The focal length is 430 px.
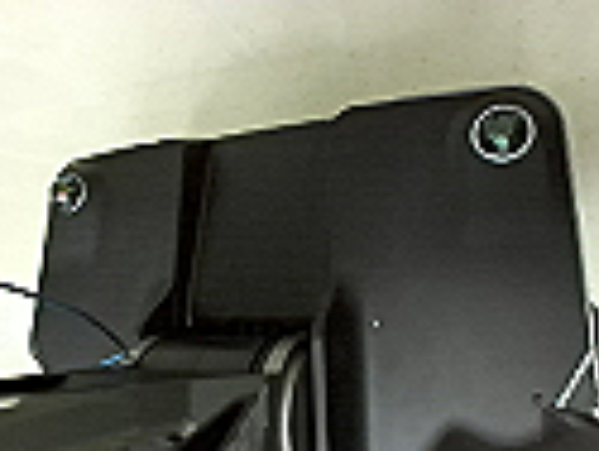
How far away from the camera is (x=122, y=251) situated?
558 mm

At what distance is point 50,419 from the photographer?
20.3 centimetres

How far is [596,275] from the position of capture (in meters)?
0.562

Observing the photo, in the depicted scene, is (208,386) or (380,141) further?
(380,141)

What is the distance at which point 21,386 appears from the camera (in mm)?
243

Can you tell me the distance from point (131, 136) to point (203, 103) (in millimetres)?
186

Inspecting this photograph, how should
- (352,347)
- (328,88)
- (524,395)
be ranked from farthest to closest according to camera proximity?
(328,88) > (352,347) > (524,395)

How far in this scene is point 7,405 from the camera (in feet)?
0.701

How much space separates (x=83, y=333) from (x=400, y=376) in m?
0.398

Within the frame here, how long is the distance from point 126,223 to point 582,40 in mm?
696

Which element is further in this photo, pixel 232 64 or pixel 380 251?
pixel 232 64

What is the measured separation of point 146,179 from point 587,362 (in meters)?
0.514

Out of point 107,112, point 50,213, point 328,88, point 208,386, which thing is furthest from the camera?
point 107,112

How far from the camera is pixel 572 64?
60.9cm

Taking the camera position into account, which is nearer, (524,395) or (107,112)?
(524,395)

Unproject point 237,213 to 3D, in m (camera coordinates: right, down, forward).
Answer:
(-0.076, -0.015, 0.542)

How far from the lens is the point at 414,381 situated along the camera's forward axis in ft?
1.248

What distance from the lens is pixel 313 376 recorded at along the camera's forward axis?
373 mm

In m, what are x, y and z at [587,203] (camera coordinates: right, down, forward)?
(0.402, -0.030, 0.573)

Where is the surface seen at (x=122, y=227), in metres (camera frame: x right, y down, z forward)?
(-0.223, 0.003, 0.566)

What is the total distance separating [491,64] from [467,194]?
38.6cm

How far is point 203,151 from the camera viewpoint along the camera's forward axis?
0.572m

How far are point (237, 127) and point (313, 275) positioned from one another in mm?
463
